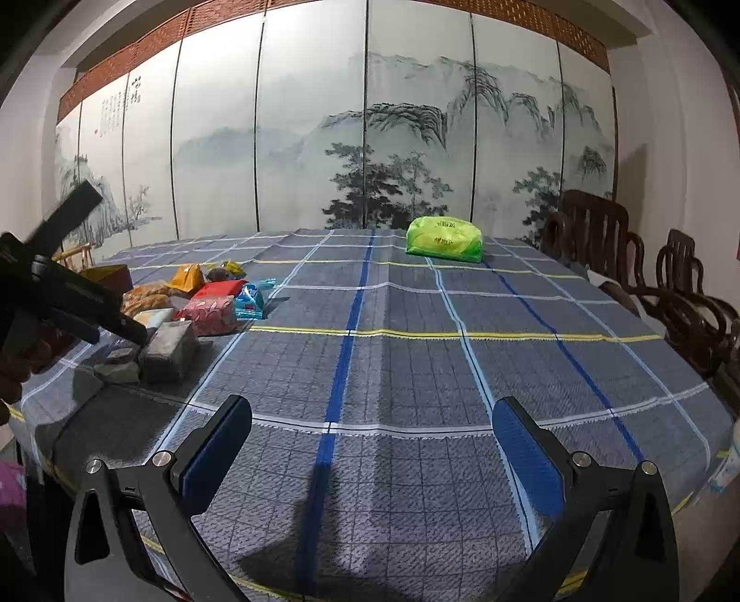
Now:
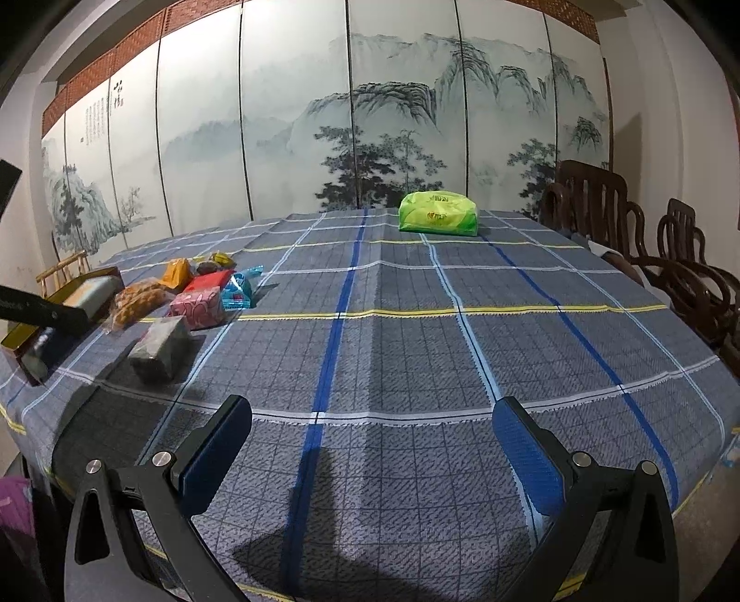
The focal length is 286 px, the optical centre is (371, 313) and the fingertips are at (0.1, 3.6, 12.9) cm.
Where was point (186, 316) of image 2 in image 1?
[197, 321]
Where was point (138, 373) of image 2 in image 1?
[148, 373]
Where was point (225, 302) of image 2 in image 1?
[237, 311]
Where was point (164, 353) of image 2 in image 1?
[176, 356]
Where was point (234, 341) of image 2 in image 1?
[247, 350]
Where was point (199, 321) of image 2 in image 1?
[211, 328]
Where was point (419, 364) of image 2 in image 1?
[425, 382]
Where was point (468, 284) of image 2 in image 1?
[472, 310]
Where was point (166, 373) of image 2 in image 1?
[178, 375]
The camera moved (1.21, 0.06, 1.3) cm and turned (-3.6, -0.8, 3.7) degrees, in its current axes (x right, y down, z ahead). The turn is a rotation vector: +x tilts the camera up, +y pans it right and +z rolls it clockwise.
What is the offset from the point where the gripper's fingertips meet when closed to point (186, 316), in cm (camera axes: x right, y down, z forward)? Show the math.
Match in image 1: (197, 321)
Lens distortion: too large to triangulate
Depth ≈ 22.4 cm
Right of the camera ≈ -17.0 cm
Down from the camera ≈ 0.2 cm
Offset = (right, down, depth) - fingertips = (-17.0, 0.2, 22.4) - (0.1, 3.6, 12.9) = (-17.1, -3.4, 9.5) cm
Between the fingers? no
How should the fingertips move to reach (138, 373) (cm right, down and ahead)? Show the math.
Match in image 1: (148, 373)
Lens distortion: too large to triangulate
Depth ≈ 16.4 cm
Right of the camera ≈ -18.2 cm
Down from the camera ≈ 4.7 cm
Offset = (right, down, depth) - fingertips = (-18.2, 4.7, 16.4) - (0.1, 3.6, 12.9) = (-18.3, 1.1, 3.5) cm
Between the fingers? no
